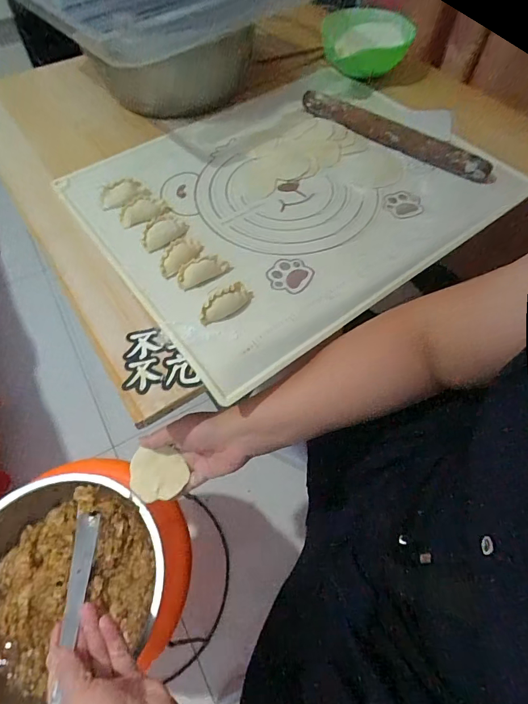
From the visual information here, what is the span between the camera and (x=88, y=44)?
72.1cm

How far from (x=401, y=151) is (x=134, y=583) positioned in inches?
25.67

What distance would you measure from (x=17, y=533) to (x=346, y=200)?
22.87 inches

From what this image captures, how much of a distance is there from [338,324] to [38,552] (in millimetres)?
435

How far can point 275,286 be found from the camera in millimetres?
438

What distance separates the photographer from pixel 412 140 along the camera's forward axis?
54.4 cm

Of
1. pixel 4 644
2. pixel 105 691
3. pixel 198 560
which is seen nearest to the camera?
pixel 105 691

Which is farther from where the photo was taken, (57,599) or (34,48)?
(34,48)

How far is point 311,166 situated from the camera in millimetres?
544

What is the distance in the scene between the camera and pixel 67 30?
72.5 centimetres

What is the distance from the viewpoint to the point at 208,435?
40.6 centimetres

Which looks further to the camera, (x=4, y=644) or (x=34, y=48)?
(x=34, y=48)

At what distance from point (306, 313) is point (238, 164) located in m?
0.260

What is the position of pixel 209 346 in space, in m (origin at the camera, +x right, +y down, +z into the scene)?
(-0.053, -0.006, 0.396)

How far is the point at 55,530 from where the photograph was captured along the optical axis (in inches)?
19.12

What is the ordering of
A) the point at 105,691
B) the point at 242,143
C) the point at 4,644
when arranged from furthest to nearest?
the point at 242,143 > the point at 4,644 > the point at 105,691

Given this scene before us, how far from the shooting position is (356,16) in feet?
2.176

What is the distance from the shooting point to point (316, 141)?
56.6 cm

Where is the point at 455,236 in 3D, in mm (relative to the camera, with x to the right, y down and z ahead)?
(228, -138, 479)

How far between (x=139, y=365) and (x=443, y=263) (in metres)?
0.356

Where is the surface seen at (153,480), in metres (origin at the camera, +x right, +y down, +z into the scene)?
(-0.128, 0.148, 0.463)

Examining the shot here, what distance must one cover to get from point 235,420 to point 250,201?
27.7cm

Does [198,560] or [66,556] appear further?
[198,560]
